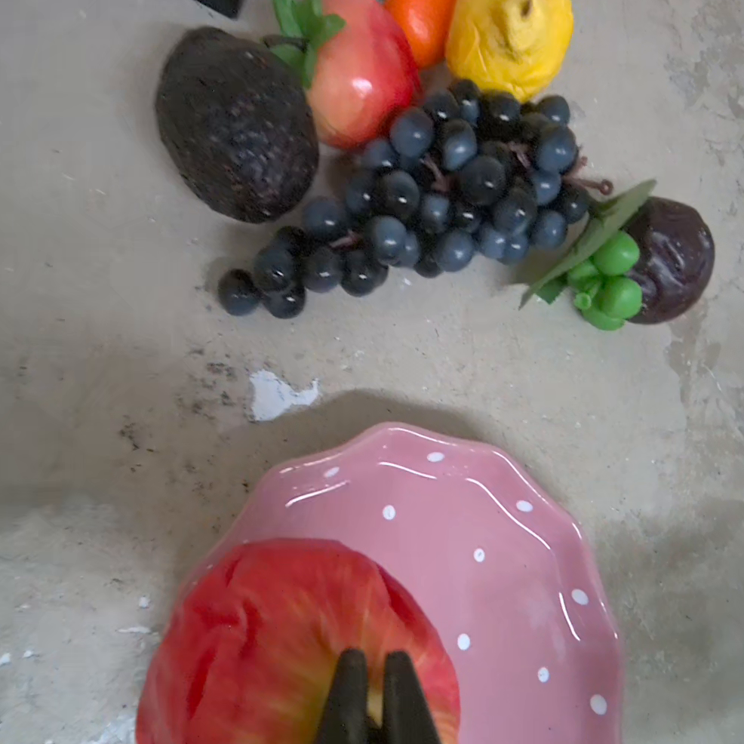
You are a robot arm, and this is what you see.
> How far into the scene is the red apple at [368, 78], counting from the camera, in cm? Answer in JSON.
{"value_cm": 21.1}
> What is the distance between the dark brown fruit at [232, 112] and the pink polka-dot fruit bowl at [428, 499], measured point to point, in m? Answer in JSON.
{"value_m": 0.162}
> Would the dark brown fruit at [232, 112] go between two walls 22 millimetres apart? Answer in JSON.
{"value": false}
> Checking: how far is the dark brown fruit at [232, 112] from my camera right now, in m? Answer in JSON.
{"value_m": 0.178}
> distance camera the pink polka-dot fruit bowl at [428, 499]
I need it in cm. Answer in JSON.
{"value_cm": 22.5}
